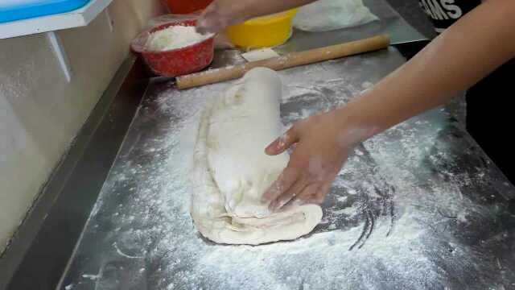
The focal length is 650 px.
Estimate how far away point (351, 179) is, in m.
1.333
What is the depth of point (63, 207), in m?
1.257
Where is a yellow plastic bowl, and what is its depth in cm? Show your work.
Pixel: (262, 31)
Opposite edges: (229, 39), (291, 23)
Size in pixels = √((291 - 229)² + (39 - 23)²) = 64 px
Real size ≈ 18.4 cm
Depth = focal length × real size / size in pixels = 650 × 18.4 / 64 = 186.9 cm
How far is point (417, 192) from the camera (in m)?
1.284
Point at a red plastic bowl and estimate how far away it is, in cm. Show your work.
Pixel: (175, 55)
Opposite edges: (132, 48), (212, 55)
Size in pixels = √((212 - 132)² + (55 - 48)²) = 80 px
Real size ≈ 21.6 cm
Depth = focal length × real size / size in pixels = 650 × 21.6 / 80 = 175.5 cm
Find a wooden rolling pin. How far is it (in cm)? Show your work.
Pixel: (284, 62)
Opposite edges: (176, 83), (389, 39)
Size in pixels = √((389 - 176)² + (83 - 39)²) = 217 px
Real size ≈ 57.6 cm
Depth = focal length × real size / size in pixels = 650 × 57.6 / 217 = 172.5 cm
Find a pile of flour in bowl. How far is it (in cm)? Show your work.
Pixel: (174, 38)
Opposite edges: (145, 44), (211, 35)
Size in pixels = √((211 - 145)² + (44 - 35)²) = 67 px
Real size ≈ 18.2 cm
Depth = focal length × real size / size in pixels = 650 × 18.2 / 67 = 176.6 cm
